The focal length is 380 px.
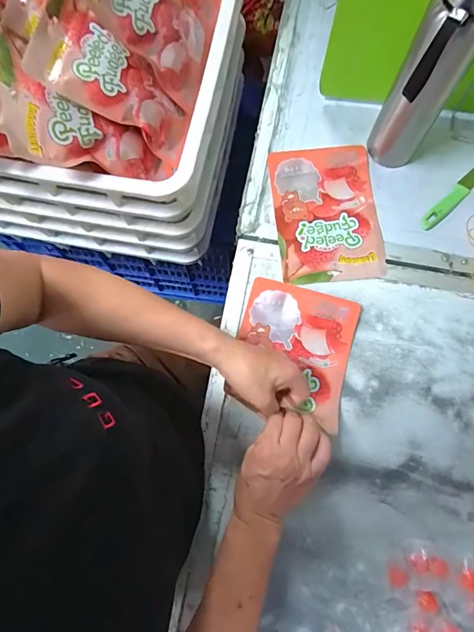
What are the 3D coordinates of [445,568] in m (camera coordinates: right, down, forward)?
(0.252, 0.306, 0.439)

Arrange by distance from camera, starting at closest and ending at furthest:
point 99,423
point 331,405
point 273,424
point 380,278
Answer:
point 99,423 < point 273,424 < point 331,405 < point 380,278

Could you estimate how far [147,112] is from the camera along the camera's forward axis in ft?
1.720

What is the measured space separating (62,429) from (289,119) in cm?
59.2

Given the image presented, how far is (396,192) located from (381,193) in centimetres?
2.4

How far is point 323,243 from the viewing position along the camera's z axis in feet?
1.865

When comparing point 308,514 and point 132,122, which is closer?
point 308,514

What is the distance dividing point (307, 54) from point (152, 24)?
29.5cm

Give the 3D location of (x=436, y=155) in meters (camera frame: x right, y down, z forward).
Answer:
(0.324, -0.260, 0.610)

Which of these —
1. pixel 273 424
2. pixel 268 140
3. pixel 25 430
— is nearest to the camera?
pixel 25 430

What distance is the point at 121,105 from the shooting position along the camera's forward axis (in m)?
0.502

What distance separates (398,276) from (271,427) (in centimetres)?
30.6

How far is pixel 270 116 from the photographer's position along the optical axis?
0.633m

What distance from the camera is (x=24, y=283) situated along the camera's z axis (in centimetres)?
36.6

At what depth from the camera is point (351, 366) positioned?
20.47 inches

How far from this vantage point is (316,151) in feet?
2.004

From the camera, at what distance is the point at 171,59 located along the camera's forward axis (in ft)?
1.793

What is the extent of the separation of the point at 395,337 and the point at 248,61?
837 mm

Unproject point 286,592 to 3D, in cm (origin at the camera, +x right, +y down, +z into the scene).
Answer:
(5.9, 33.2, 43.9)

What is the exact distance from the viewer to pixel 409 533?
45.4 centimetres

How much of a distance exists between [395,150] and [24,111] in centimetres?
51.5

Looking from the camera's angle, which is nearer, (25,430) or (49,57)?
(25,430)

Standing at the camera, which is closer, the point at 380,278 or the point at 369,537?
the point at 369,537
